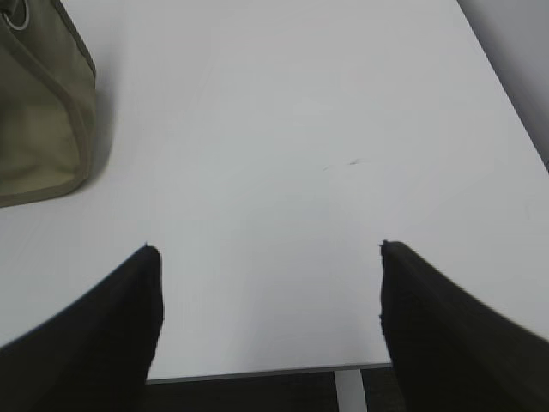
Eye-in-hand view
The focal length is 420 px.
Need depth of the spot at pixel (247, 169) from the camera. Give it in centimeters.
Around 39.1 cm
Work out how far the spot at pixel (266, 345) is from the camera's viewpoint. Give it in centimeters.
Around 30.5 cm
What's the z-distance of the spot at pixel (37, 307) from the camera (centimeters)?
Around 32.9 cm
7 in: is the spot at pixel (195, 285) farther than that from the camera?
Yes
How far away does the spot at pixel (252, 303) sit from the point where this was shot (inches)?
Around 12.7 in
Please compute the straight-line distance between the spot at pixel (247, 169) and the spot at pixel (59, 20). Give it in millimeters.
Around 214 mm
